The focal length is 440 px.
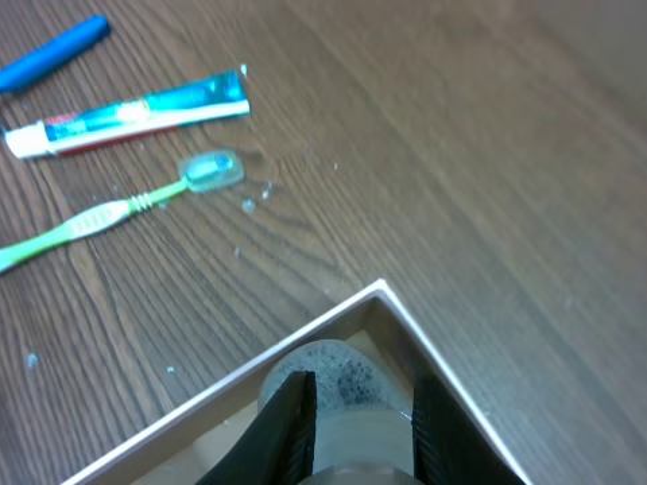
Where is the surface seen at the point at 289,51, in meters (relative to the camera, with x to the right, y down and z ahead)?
(-0.025, -0.143, 0.331)

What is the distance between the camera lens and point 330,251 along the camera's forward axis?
0.276m

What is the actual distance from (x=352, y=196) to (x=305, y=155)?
44mm

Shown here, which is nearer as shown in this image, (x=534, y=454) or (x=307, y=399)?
(x=307, y=399)

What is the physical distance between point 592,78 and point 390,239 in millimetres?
212

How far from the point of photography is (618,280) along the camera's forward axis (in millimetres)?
265

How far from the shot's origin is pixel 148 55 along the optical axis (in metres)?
0.330

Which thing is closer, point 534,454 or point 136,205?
point 534,454

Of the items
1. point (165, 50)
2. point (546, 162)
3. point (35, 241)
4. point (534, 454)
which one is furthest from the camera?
point (165, 50)

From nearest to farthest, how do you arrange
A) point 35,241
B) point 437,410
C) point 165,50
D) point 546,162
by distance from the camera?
point 437,410, point 35,241, point 546,162, point 165,50

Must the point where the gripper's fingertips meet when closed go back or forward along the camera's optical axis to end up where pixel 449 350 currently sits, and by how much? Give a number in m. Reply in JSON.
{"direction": "forward", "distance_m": 0.159}

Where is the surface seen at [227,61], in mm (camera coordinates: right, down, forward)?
(-70, -134, 328)

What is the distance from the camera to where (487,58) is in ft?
1.073

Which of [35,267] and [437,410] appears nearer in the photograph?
[437,410]

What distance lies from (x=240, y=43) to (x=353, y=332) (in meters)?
0.230

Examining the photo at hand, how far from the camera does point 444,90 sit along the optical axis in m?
0.317

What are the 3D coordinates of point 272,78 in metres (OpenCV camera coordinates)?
(-0.036, -0.119, 0.322)

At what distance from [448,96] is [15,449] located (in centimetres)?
34.1

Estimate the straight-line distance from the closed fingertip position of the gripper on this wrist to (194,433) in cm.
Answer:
18.0

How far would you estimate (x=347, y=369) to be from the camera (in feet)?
0.421

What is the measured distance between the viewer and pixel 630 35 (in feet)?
0.924

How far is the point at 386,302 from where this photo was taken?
0.858 ft

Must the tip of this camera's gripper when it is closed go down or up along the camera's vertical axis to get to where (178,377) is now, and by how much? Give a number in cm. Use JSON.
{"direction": "down", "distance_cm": 4.1}

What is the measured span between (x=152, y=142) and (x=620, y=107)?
342mm

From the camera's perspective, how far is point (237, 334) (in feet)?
0.851

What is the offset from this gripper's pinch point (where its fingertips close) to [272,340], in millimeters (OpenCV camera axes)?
(-37, 22, 163)
